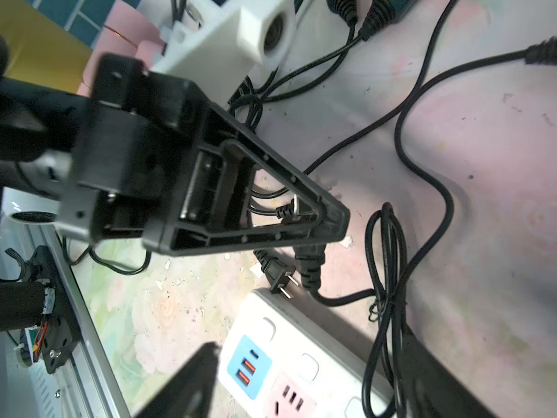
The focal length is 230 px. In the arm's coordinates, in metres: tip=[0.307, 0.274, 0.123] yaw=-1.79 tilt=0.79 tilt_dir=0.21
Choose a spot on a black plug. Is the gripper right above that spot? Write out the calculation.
Black plug: at (310, 263)
Going straight down, the gripper lands at: (353, 313)
Offset right in the image ≈ -0.012 m
Offset up in the image ≈ 0.034 m
Image right, in the arm's axes = (cos(yaw), sin(yaw)) = (cos(-1.79), sin(-1.79)) = (-0.217, -0.976)
Image up, in the arm's axes = (-sin(yaw), cos(yaw)) = (0.976, -0.217)
Move = offset right * image right + offset up * image up = -0.012 * (-0.217, -0.976) + 0.034 * (0.976, -0.217) = (0.036, 0.004) m
Target = tip + move = (0.307, 0.274) + (0.036, 0.004) = (0.343, 0.278) m
Distance to move = sqrt(0.036^2 + 0.004^2) = 0.036 m
Lined up (within 0.02 m)? 0.036 >= 0.02, so no
